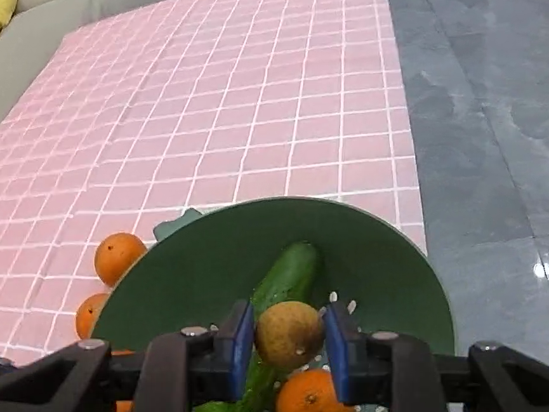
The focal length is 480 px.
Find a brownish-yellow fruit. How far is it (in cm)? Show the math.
Position in the image: (289, 335)
Edge pixels: (273, 367), (305, 303)
Size in pixels = √((305 − 273)² + (367 − 303)²) = 72 px
Actual size ≈ 2.2 cm
Depth = focal length × actual size ÷ size in pixels = 480 × 2.2 ÷ 72 = 14.7 cm
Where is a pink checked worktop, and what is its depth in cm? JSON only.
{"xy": [195, 128], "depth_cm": 52.1}
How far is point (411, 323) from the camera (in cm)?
26.0
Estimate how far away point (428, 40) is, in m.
1.365
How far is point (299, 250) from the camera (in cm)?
28.8
